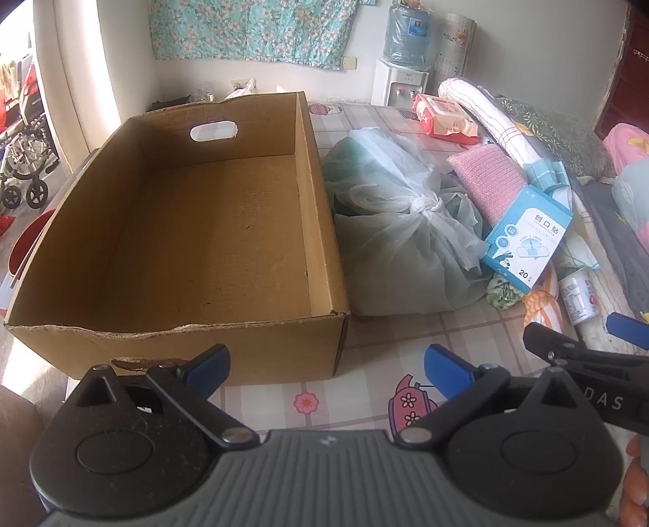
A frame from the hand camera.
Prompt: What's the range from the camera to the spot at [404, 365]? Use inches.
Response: about 11.4in

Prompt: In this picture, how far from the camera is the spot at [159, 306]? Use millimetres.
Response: about 306mm

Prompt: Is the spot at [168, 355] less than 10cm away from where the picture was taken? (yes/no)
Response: no

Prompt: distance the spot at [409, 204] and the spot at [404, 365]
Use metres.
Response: about 0.162m

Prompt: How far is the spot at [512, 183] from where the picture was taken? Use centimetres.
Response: about 32.4cm

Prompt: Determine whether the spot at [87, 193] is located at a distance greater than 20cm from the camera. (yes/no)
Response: yes

